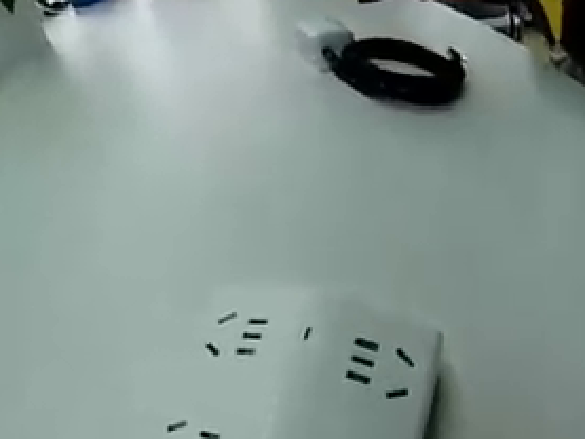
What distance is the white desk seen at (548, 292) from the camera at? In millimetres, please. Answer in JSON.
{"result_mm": 191}
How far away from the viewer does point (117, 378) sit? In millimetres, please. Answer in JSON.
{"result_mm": 181}
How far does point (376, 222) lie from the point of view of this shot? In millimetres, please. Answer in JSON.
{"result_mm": 233}
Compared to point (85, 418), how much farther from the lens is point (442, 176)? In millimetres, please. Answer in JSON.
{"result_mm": 89}
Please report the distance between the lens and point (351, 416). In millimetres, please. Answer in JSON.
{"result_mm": 127}
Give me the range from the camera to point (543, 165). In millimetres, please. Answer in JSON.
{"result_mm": 259}
